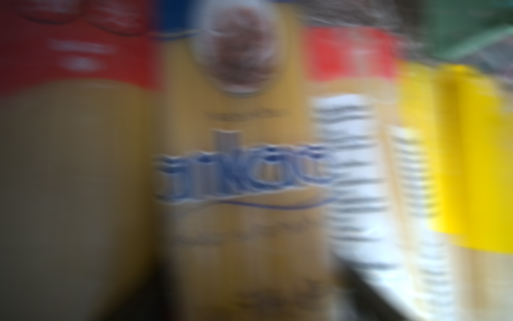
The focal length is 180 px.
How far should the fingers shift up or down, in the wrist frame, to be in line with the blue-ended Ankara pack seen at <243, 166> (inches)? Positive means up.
2
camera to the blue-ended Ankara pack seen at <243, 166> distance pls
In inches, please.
3
